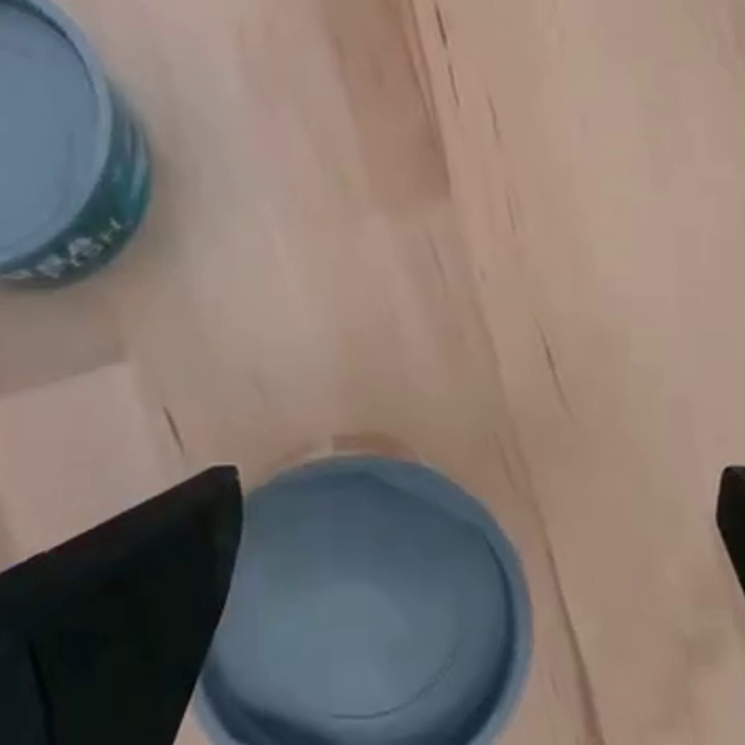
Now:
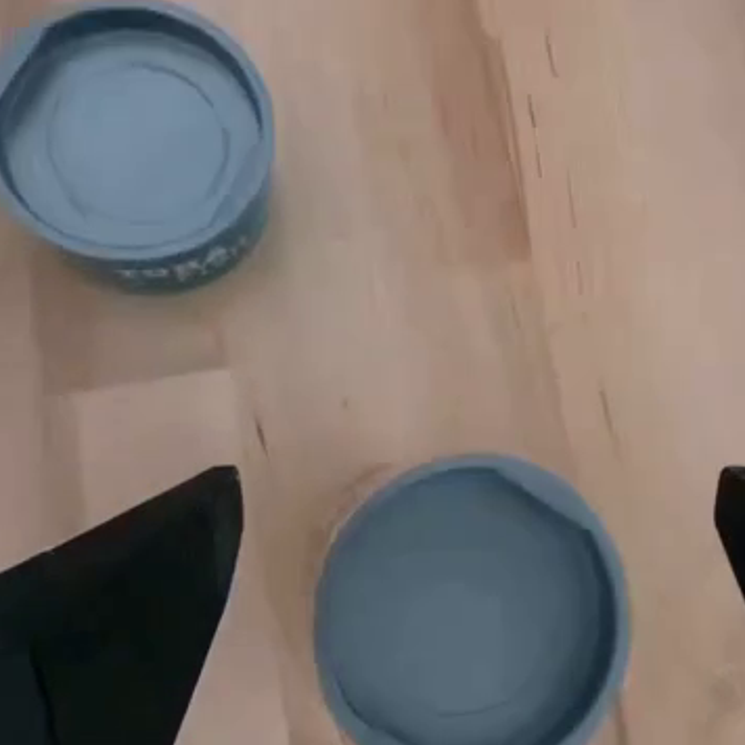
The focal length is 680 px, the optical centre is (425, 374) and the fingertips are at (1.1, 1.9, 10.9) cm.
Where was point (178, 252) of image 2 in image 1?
[32, 250]
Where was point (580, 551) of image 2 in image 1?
[476, 543]
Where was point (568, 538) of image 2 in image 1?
[463, 530]
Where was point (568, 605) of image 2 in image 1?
[465, 601]
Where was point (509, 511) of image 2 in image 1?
[397, 504]
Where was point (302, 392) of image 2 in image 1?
[210, 377]
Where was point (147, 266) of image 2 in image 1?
[4, 271]
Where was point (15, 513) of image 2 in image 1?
out of view
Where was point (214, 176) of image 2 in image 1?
[62, 161]
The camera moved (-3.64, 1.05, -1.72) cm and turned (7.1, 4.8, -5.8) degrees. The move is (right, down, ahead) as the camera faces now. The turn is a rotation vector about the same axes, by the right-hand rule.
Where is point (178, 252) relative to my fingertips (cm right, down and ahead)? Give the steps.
Match in image 1: (32, 250)
Lens distortion: small
Without the rotation = (32, 250) rotated by (-7.1, -4.8, 5.8) degrees = (-28, 288)
Shift in x = -28 − 178 = -206 px
Pixels from centre = -28 − 425 = -453 px
Depth = (focal length × move right − pixels from centre × move ahead) / shift = (680 × (-3.64) − (-453) × (-1.72)) / (-206) = (-2475.2 − 779.16) / (-206) = -3254.36 / (-206) = 15.8 cm
Right of the camera = (x − centre x) × depth / focal length = (178 − 425) × 15.8 / 680 = -5.7 cm
Down from the camera = (y − centre y) × depth / focal length = (252 − 374) × 15.8 / 680 = -2.8 cm
Offset = (right, down, depth) − fingertips = (-5.7, -2.8, 15.8) − (1.1, 1.9, 10.9) = (-6.8, -4.7, 4.9) cm
Would closing now pinch that exact spot? no
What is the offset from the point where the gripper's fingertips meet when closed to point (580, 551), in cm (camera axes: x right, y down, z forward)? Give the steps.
Match in image 1: (476, 543)
Lens distortion: small
Without the rotation = (476, 543) rotated by (-7.1, -4.8, 5.8) degrees = (397, 637)
Shift in x = 397 − 580 = -183 px
Pixels from centre = 397 − 425 = -28 px
Depth = (focal length × move right − pixels from centre × move ahead) / shift = (680 × (-3.64) − (-28) × (-1.72)) / (-183) = (-2475.2 − 48.16) / (-183) = -2523.36 / (-183) = 13.8 cm
Right of the camera = (x − centre x) × depth / focal length = (580 − 425) × 13.8 / 680 = 3.1 cm
Down from the camera = (y − centre y) × depth / focal length = (551 − 374) × 13.8 / 680 = 3.6 cm
Offset = (right, down, depth) − fingertips = (3.1, 3.6, 13.8) − (1.1, 1.9, 10.9) = (2.0, 1.7, 2.9) cm
Would closing now pinch that exact spot? no
